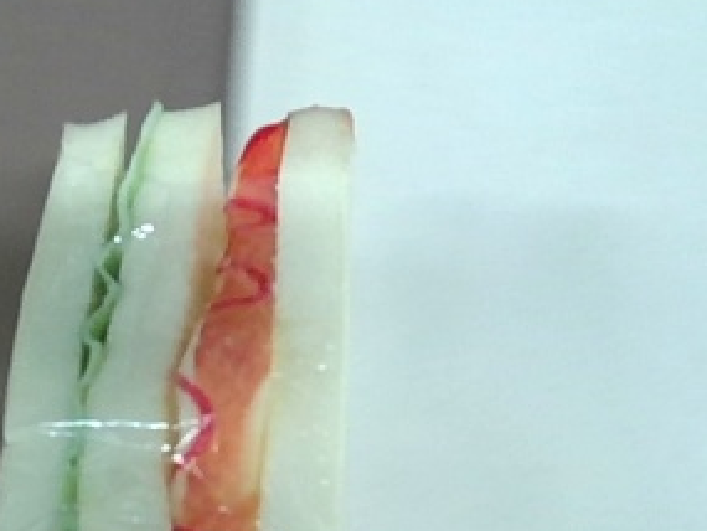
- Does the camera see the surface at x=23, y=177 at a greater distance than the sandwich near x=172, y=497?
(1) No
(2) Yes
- (2) Yes
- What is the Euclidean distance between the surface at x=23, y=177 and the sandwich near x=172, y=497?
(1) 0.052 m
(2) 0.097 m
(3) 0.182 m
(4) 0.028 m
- (3) 0.182 m
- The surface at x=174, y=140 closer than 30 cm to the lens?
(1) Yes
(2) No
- (1) Yes
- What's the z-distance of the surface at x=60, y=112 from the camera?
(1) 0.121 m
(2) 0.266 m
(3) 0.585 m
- (2) 0.266 m
